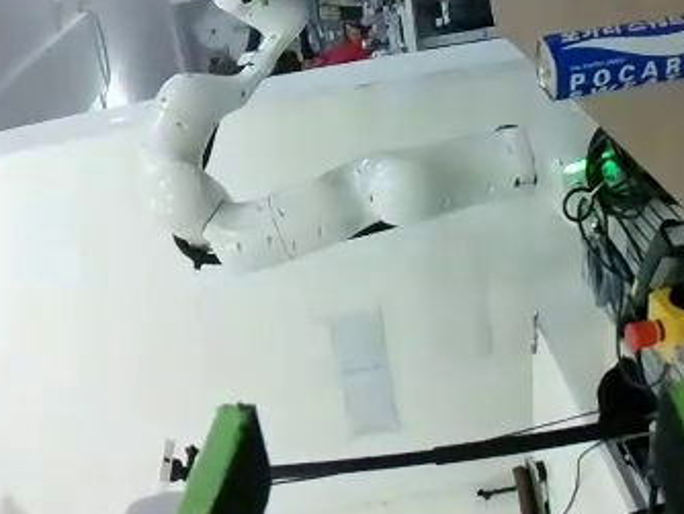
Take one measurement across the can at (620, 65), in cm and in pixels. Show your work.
Real span ≈ 4.9 cm
Endpoints: (615, 26), (624, 89)
Apparent span = √((624 − 615)² + (89 − 26)²) = 64 px
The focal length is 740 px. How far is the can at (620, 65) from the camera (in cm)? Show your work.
Depth = focal length × real span / apparent span = 740 × 4.9 / 64 = 56.7 cm
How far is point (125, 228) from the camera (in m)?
2.108
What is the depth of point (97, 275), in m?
2.158
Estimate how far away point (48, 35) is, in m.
3.189
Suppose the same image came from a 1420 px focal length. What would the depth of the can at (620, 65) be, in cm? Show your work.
Depth = focal length × real span / apparent span = 1420 × 4.9 / 64 = 108.7 cm
